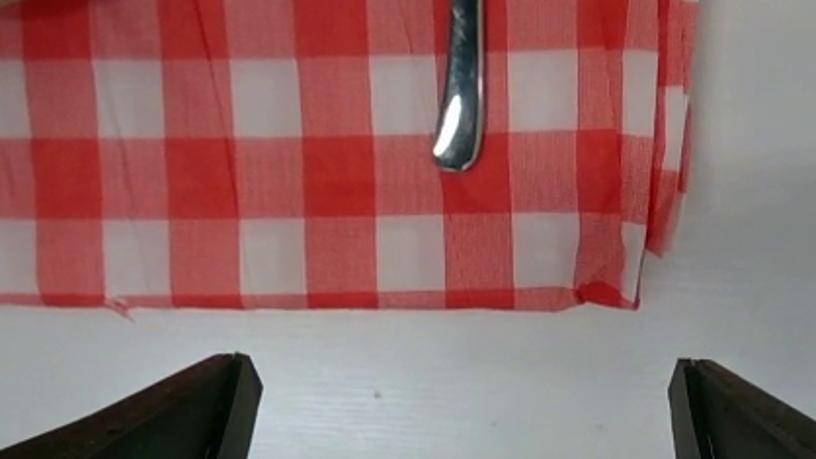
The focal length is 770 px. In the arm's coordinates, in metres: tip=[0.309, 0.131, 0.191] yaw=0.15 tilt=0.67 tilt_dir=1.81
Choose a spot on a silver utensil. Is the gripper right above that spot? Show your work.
Silver utensil: pixel (463, 32)
Spot straight below the gripper: (507, 240)
Offset right in the image ≈ -0.018 m
Offset up in the image ≈ 0.082 m
Image right, in the arm's axes = (cos(yaw), sin(yaw)) = (cos(0.15), sin(0.15)) = (0.989, 0.149)
Image up, in the arm's axes = (-sin(yaw), cos(yaw)) = (-0.149, 0.989)
Move = offset right × image right + offset up × image up = -0.018 × (0.989, 0.149) + 0.082 × (-0.149, 0.989) = (-0.030, 0.078) m
Goal = tip + move = (0.309, 0.131) + (-0.030, 0.078) = (0.279, 0.209) m
Length of the move = √((-0.030)² + 0.078²) = 0.084 m
Lined up (within 0.02 m)? 0.084 ≥ 0.02, so no
